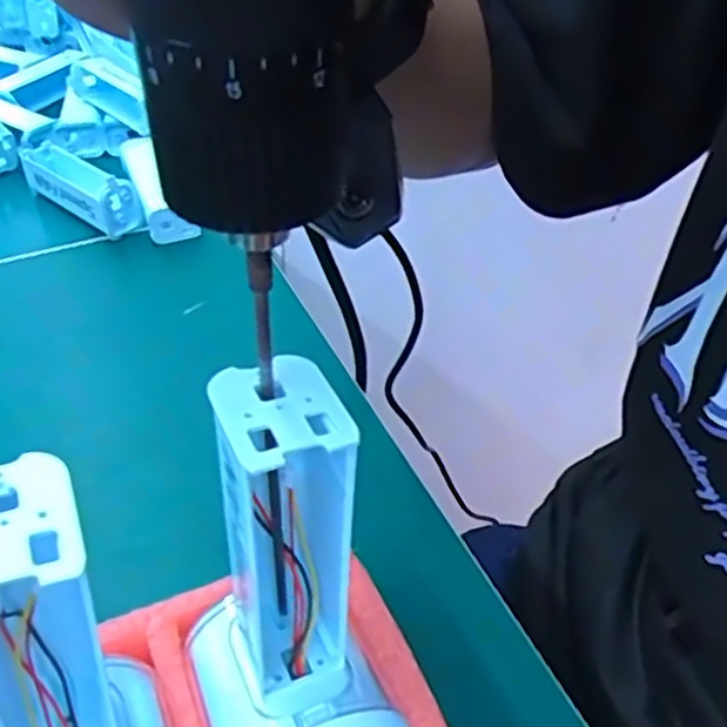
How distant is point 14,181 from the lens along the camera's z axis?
597mm

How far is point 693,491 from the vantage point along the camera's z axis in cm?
28.2

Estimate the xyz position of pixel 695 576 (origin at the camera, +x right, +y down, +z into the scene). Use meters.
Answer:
(0.123, 0.079, 0.292)

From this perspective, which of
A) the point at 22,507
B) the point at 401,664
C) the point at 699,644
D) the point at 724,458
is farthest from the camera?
the point at 699,644

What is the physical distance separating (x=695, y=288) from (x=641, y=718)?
0.175 m

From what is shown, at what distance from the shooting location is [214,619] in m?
0.237

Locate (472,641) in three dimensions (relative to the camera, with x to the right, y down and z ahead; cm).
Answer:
(4.1, 10.4, 28.9)

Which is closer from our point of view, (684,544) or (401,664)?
(401,664)

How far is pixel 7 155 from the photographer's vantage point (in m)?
0.586

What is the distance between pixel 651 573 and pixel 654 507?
0.034 metres

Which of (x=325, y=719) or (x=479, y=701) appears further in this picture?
(x=479, y=701)

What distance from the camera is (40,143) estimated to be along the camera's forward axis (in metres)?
0.580

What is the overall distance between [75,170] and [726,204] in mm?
413

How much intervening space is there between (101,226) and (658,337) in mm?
369

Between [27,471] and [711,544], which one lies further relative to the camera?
[711,544]

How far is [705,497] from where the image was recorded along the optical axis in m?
0.277

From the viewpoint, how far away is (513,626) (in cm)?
29.5

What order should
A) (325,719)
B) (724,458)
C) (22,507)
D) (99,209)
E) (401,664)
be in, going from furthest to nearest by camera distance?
(99,209)
(724,458)
(401,664)
(325,719)
(22,507)

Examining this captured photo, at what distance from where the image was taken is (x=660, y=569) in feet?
1.070

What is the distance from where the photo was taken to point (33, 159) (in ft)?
1.768

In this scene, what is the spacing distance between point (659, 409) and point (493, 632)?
0.104m

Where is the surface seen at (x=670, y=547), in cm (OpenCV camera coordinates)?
(12.0, 7.3, 31.0)
